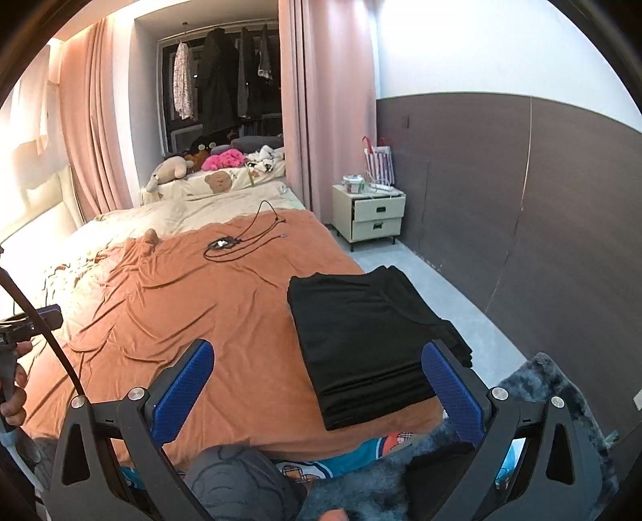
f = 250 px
Question: Between the orange bedsheet located at 200,305 and the spot at pixel 122,202, how much farther out is the latter (metres)? Roughly is fine. Leave out the unit.
Answer: 0.88

Question: Between the spot at pixel 124,362 and the spot at pixel 192,112, how much farther out is the latter (metres)? Roughly is fine. Leave out the unit.
Answer: 1.08

Question: Between the spot at pixel 231,230 and the spot at pixel 118,192, how much farther out is the latter (metres)? Roughly is fine. Leave out the unit.
Answer: 0.52

Question: Between the spot at pixel 247,266 and the spot at pixel 250,231, how much farther out is the latter (metres)? Roughly is fine. Leave out the unit.
Answer: 0.19

